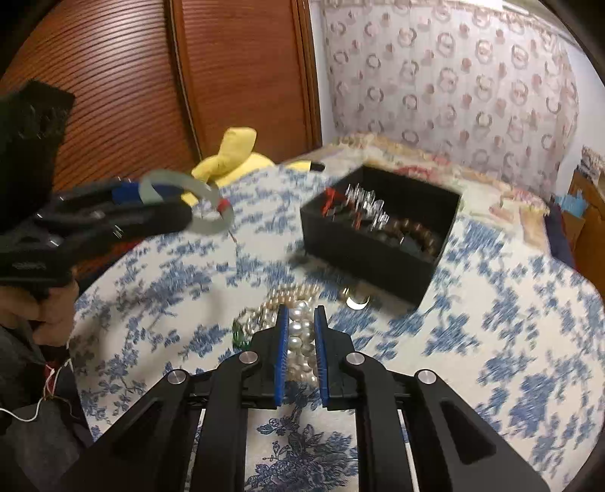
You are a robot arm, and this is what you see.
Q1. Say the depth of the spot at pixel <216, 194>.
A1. approx. 170 millimeters

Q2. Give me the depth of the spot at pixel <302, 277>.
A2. approx. 225 millimeters

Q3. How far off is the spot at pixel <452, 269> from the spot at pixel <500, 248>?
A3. approx. 94 millimeters

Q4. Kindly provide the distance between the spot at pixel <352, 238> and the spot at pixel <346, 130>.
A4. approx. 2276 millimeters

